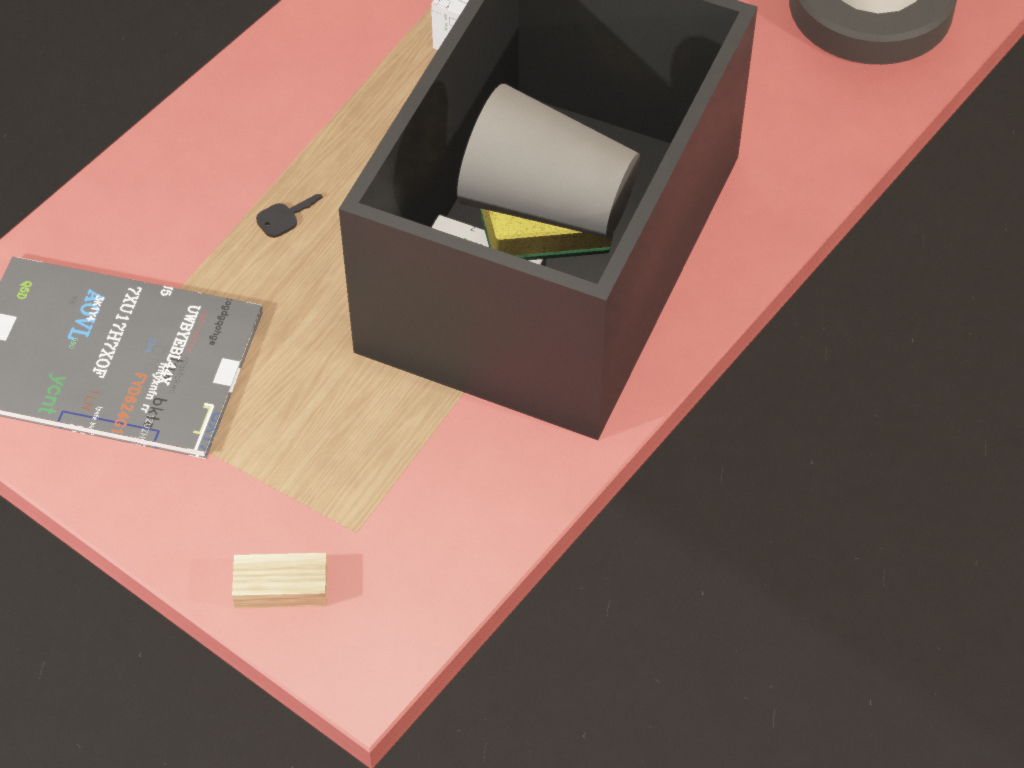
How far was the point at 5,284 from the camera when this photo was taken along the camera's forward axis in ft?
5.417

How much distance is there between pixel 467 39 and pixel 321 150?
201 mm

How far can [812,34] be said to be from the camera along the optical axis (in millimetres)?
1799

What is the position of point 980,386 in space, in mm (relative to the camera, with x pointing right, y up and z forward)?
(528, -3, 2421)

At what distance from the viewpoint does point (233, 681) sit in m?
2.209

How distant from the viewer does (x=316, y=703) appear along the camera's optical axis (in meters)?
1.457

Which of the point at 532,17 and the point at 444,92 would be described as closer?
the point at 444,92

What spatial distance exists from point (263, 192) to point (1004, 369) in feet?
3.453

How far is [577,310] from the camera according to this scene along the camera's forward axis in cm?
146.3

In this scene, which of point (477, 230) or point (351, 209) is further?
point (477, 230)

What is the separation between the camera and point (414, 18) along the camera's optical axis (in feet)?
5.997

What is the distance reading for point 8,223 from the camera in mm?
2559

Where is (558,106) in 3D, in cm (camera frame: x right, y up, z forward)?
(3.8, 22.8, 176.4)

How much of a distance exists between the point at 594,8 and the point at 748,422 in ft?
2.732

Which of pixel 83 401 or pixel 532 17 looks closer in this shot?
pixel 83 401

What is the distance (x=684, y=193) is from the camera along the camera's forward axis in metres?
1.573

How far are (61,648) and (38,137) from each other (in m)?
0.715

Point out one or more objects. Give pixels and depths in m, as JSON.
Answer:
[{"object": "block", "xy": [280, 580], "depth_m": 1.491}, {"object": "key", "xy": [282, 217], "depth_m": 1.697}]
